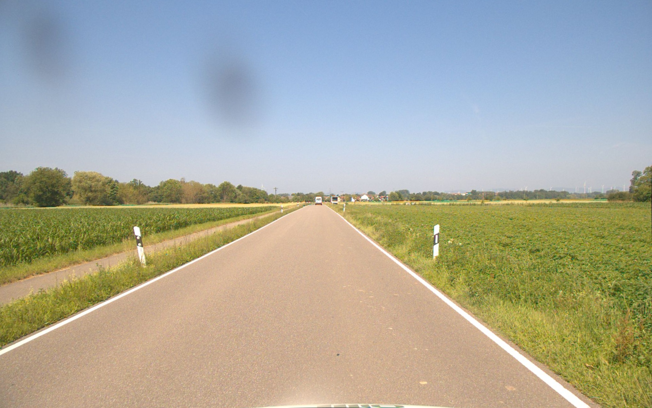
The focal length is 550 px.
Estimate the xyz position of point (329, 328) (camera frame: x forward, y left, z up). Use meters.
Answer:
(6.64, 0.03, -1.48)

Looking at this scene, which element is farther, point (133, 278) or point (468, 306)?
point (133, 278)

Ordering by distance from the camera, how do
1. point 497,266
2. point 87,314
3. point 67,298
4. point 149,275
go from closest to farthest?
point 87,314 < point 67,298 < point 497,266 < point 149,275

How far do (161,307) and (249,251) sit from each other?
9327mm

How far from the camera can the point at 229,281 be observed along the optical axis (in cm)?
1088

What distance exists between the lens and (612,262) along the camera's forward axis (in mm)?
12212

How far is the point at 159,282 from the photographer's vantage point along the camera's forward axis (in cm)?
1109

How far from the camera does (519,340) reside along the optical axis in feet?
20.5

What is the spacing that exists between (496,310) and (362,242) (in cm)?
1320

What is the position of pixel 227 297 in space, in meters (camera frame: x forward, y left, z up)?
(8.94, 1.69, -1.50)

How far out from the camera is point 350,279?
10.7 meters

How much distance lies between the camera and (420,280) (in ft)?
35.4

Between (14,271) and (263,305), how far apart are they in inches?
395

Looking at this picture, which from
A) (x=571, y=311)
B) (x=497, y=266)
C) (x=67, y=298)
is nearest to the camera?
(x=571, y=311)

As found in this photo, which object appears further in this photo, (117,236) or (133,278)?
(117,236)

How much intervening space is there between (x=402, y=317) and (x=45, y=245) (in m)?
14.5

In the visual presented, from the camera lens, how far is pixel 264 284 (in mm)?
10054

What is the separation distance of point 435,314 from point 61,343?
15.5 ft

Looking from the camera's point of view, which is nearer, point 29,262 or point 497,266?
point 497,266

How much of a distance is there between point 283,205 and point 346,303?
54.9 metres

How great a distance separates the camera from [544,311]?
7.20 metres

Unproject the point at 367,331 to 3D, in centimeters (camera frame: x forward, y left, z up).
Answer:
(650, -42, -147)

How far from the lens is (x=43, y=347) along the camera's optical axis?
19.9 ft
